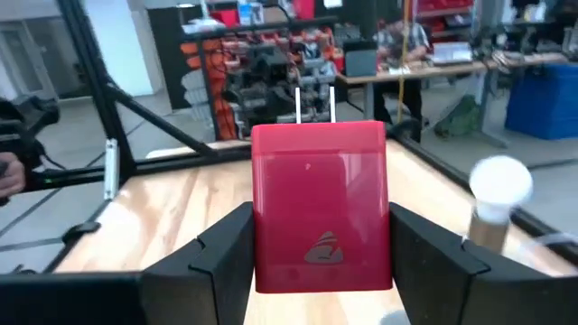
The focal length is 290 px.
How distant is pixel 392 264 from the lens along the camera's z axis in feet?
0.31

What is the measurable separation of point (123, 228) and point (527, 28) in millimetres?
5290

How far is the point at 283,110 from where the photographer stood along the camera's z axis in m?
0.59

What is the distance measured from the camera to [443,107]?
11.312 feet

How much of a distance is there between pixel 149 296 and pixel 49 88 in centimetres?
624.0

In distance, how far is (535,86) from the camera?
2844mm

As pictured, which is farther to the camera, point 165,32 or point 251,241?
point 165,32

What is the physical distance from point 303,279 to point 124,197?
0.70 metres

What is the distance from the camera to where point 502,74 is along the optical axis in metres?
3.03

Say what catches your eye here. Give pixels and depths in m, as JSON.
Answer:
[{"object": "red charger", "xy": [321, 207], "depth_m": 0.092}]

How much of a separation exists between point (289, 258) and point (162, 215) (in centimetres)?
56.0

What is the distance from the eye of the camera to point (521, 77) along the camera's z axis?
293.4 centimetres

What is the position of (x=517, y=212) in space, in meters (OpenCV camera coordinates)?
(0.357, 0.072, 0.456)

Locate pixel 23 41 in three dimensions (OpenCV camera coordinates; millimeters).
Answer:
(-4042, -1904, 4426)

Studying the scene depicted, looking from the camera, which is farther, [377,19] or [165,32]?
[377,19]

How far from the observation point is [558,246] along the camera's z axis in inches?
15.35

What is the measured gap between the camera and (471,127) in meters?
3.17

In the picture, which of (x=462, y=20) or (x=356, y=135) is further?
(x=462, y=20)
